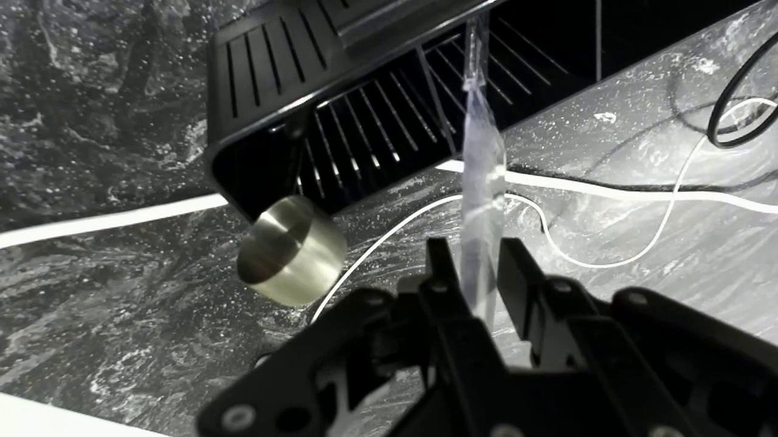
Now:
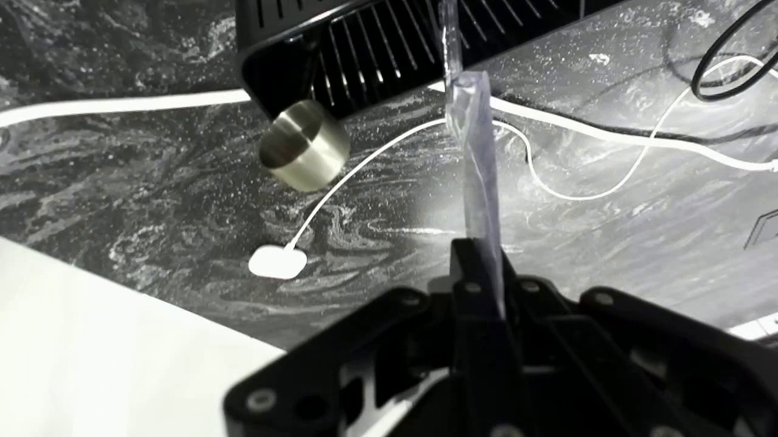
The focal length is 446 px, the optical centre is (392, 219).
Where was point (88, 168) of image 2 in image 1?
[61, 295]
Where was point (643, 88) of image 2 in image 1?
[656, 142]
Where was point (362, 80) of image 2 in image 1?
[356, 167]
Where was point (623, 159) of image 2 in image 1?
[645, 217]
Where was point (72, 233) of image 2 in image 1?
[46, 369]
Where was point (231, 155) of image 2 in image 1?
[220, 263]
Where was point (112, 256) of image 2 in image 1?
[94, 389]
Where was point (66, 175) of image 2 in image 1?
[36, 306]
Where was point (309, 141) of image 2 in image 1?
[297, 243]
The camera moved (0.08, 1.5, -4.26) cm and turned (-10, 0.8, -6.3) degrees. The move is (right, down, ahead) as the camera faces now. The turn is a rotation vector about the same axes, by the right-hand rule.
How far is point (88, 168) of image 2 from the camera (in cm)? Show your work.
Same point in image 1: (61, 295)
Lens distortion: small
With the camera's turn undone = (61, 295) rotated by (10, -0.8, 6.3) degrees = (52, 180)
Parallax in x = 52 - 88 = -36 px
Pixels from centre = 52 - 392 = -340 px
Depth = (focal length · move right - pixels from centre · move ahead) / parallax = (446 · 0.08 - (-340) · (-4.26)) / (-36) = (35.68 - 1448.4) / (-36) = -1412.72 / (-36) = 39.2 cm
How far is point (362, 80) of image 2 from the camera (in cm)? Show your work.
Same point in image 1: (356, 167)
Lens distortion: small
With the camera's turn undone = (356, 167) rotated by (10, -0.8, 6.3) degrees = (359, 81)
Parallax in x = 359 - 362 = -3 px, too small to triangulate
Estimated depth ≈ 25.3 cm
